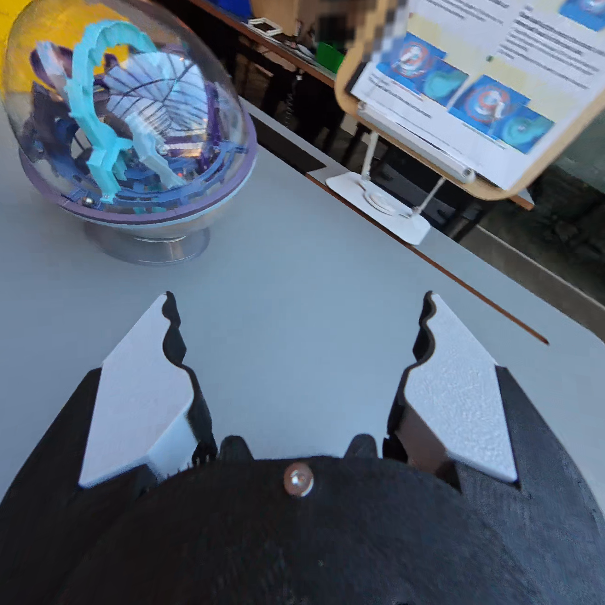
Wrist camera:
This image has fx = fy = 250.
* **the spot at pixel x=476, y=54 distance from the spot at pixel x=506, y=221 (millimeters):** 4865
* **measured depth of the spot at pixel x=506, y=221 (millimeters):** 4045
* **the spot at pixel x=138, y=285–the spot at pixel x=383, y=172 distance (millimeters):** 1299
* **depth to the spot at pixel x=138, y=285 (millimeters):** 224
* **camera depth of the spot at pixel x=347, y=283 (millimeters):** 336
